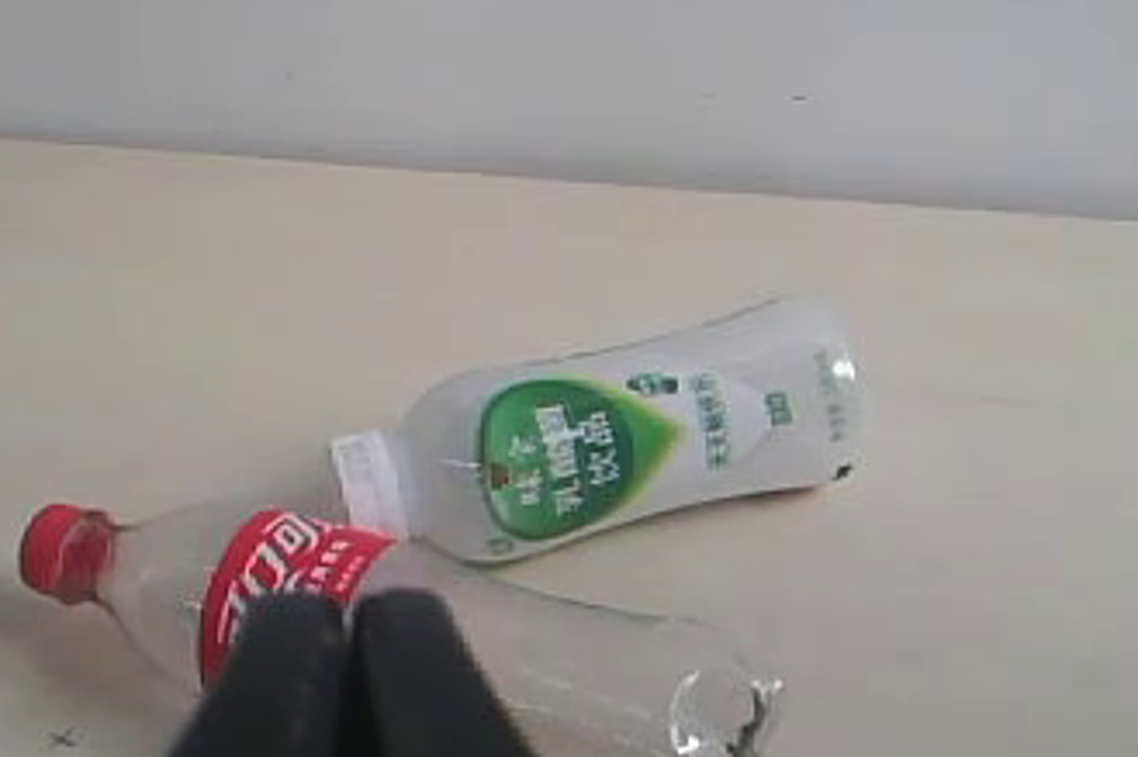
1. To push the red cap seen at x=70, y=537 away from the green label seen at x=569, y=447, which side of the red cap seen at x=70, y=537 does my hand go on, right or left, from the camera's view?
right
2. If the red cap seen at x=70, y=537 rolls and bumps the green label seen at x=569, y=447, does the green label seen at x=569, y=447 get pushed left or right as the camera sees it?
right
